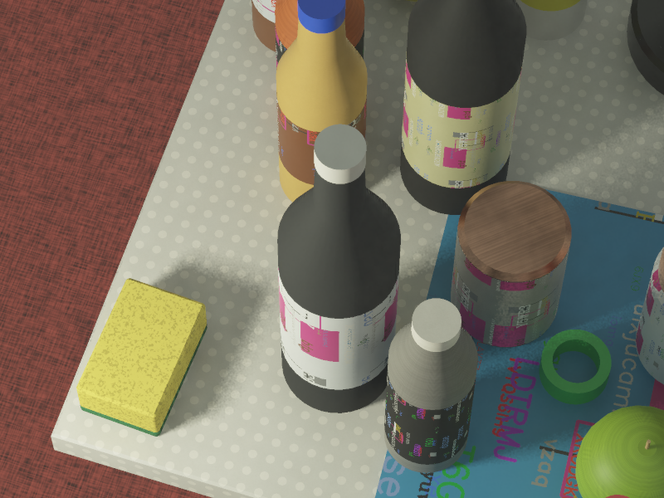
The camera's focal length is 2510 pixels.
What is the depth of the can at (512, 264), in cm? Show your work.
Physical span ≈ 7.2 cm
Opposite edges: (455, 255), (564, 273)
Apparent span = √((564 − 455)² + (273 − 255)²) = 110 px
Distance = focal length × physical span ÷ apparent span = 2510 × 7.2 ÷ 110 = 164.3 cm
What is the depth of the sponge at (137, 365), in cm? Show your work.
Physical span ≈ 9.5 cm
Opposite edges: (113, 421), (170, 292)
Apparent span = √((170 − 113)² + (421 − 292)²) = 141 px
Distance = focal length × physical span ÷ apparent span = 2510 × 9.5 ÷ 141 = 169.1 cm
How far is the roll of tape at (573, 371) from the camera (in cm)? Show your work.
Physical span ≈ 5.0 cm
Opposite edges: (568, 402), (582, 331)
Apparent span = √((582 − 568)² + (402 − 331)²) = 72 px
Distance = focal length × physical span ÷ apparent span = 2510 × 5.0 ÷ 72 = 174.3 cm
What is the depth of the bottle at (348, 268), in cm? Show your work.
Physical span ≈ 7.4 cm
Opposite edges: (278, 268), (398, 268)
Apparent span = 398 − 278 = 120 px
Distance = focal length × physical span ÷ apparent span = 2510 × 7.4 ÷ 120 = 154.8 cm
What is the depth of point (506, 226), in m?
1.630
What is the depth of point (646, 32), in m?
1.786
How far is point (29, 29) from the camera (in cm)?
277.7
